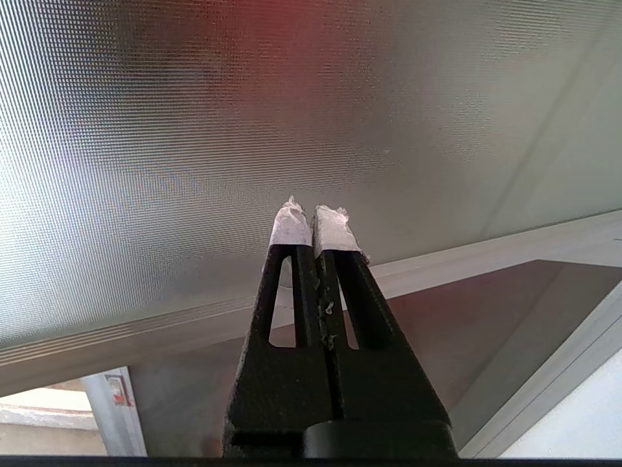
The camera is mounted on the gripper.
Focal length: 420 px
Do you think the surface at <98, 384> or the surface at <190, 447> is closer to the camera?
A: the surface at <98, 384>
B: the surface at <190, 447>
A
Do you think the surface at <529, 371> or the surface at <607, 309> is closer to the camera?
A: the surface at <607, 309>
B: the surface at <529, 371>
A
Give me the direct distance from the surface at <562, 313> to the surface at <155, 376>.
A: 0.265 m
B: 0.513 m
B
